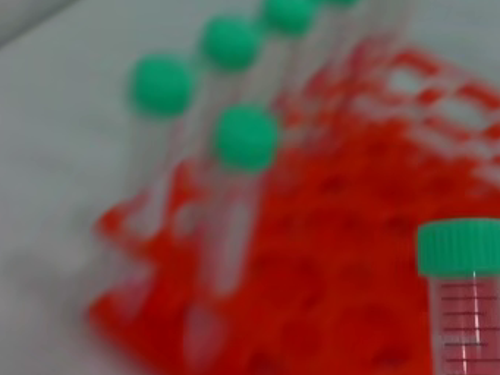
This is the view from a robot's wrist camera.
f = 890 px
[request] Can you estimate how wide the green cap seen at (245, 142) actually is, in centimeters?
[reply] approximately 1.9 cm
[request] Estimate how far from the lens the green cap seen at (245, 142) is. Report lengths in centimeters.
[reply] approximately 26.3 cm
